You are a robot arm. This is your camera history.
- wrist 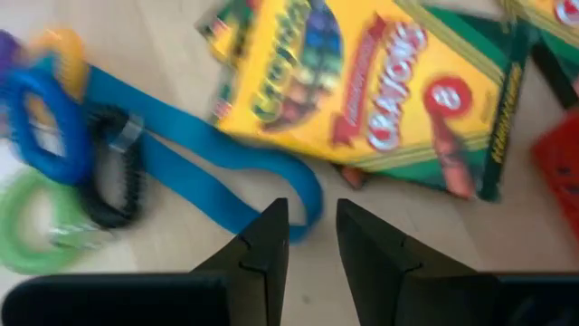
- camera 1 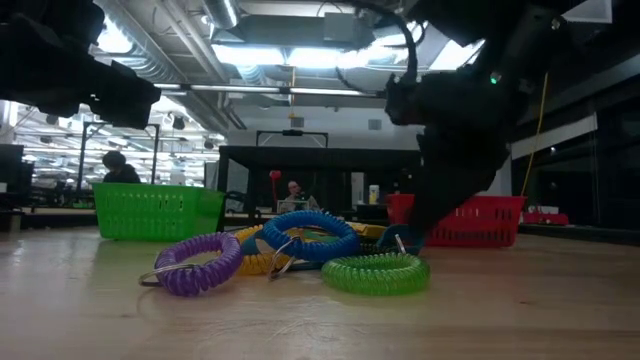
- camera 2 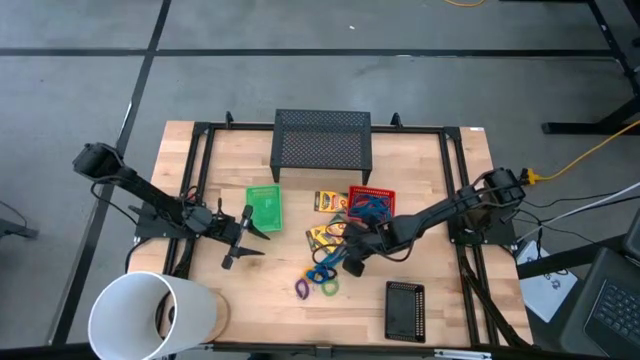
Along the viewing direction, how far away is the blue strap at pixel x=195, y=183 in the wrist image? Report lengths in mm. 139
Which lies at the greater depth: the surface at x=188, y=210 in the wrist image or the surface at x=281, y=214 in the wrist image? surface at x=188, y=210 in the wrist image
